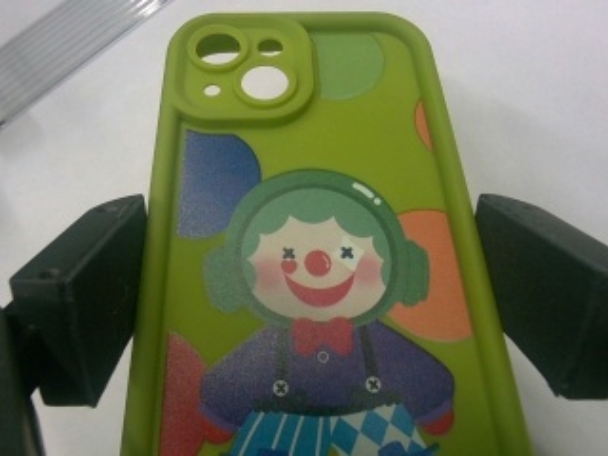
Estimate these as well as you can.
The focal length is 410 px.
As the crow flies, the green phone case at (325, 285) to the surface at (35, 190) is 7.9 inches.
Seen from the camera, the green phone case at (325, 285) lies at a depth of 3.2 inches.
The distance between the camera and the surface at (35, 190) comes out to 8.4 inches.
